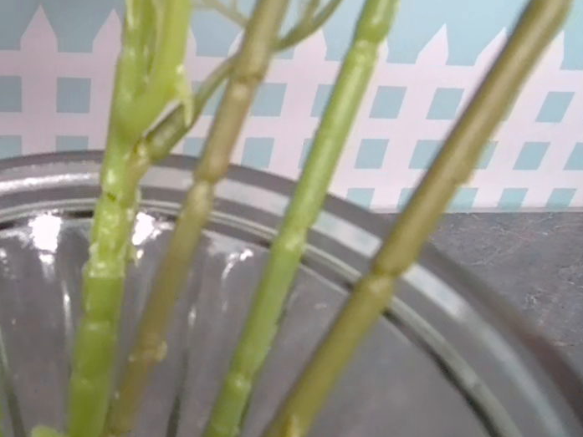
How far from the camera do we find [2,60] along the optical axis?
419mm

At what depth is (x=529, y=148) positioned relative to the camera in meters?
0.704

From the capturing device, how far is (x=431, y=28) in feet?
1.921

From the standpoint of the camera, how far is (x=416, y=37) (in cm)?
58.2

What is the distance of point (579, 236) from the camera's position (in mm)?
664

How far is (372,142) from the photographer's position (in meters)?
0.618

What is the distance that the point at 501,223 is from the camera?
648 millimetres
